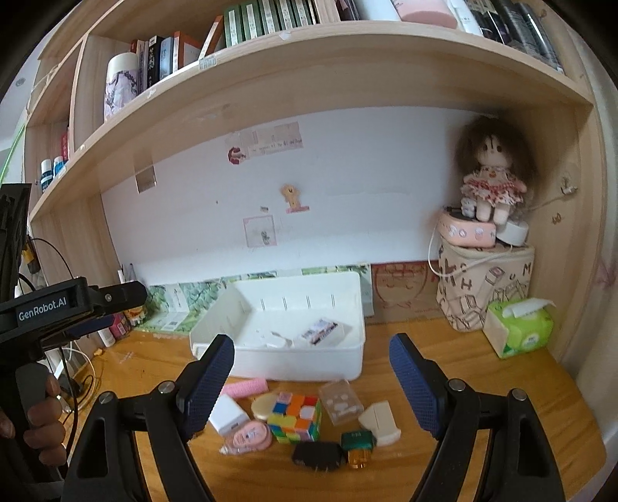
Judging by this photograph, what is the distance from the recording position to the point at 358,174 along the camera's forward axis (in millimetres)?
444

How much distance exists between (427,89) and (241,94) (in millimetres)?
270

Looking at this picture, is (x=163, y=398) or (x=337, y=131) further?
(x=337, y=131)

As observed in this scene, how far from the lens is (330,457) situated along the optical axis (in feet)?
0.719

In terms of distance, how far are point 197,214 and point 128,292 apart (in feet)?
1.474

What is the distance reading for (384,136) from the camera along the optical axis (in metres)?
0.404

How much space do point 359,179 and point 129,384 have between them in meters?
0.668

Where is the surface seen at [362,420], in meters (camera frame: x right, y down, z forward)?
(0.065, 0.192, 0.264)

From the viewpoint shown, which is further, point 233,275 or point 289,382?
point 233,275

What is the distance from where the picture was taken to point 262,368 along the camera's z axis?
0.362 m

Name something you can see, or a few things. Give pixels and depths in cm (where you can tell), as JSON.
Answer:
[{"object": "green tissue pack", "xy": [518, 326]}, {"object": "clear case", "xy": [340, 400]}, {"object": "white bin", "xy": [348, 348], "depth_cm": 31.4}, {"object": "patterned bag", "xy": [485, 286], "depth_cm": 35.3}, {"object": "doll", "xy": [491, 182], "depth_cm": 31.5}, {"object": "colourful cube", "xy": [296, 417], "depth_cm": 25.2}]

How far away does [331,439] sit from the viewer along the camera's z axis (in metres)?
0.263

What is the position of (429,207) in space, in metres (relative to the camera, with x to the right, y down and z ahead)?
(0.247, -0.140, 0.450)

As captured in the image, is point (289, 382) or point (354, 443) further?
point (289, 382)

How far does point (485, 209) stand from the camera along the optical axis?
1.124 feet

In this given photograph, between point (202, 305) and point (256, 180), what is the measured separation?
1.241 ft

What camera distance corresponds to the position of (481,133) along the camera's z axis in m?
0.302

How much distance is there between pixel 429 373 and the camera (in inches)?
3.05
